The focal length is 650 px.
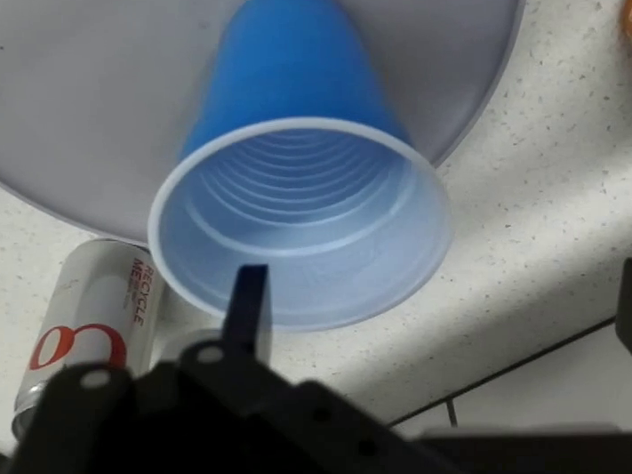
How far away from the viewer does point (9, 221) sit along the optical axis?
35.2 centimetres

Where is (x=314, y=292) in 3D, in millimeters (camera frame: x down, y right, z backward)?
(20, -1, -241)

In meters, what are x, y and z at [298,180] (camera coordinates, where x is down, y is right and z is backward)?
(-0.022, -0.007, -0.254)

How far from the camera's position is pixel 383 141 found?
173mm

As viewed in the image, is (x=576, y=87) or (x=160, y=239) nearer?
(x=160, y=239)

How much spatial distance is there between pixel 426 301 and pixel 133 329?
7.19 inches

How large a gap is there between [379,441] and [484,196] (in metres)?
0.29

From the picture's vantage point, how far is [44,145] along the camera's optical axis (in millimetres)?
311

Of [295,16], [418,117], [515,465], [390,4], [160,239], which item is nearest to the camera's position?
[515,465]

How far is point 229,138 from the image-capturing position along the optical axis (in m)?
0.17

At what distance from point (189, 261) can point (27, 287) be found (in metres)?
0.22

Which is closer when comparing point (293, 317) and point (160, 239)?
point (160, 239)

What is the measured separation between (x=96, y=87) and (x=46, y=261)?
0.419 ft

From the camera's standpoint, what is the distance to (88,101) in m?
0.30

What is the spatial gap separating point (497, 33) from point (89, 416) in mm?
236

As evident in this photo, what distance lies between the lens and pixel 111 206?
33.4 centimetres

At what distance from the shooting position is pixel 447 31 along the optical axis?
276 mm

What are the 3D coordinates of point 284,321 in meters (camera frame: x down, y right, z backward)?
(0.030, -0.011, -0.235)

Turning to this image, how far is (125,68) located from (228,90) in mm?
108

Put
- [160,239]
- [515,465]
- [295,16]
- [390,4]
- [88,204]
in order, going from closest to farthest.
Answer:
[515,465], [160,239], [295,16], [390,4], [88,204]

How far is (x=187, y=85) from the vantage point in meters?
0.29

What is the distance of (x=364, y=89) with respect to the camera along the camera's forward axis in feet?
0.64

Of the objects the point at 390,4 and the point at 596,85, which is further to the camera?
the point at 596,85
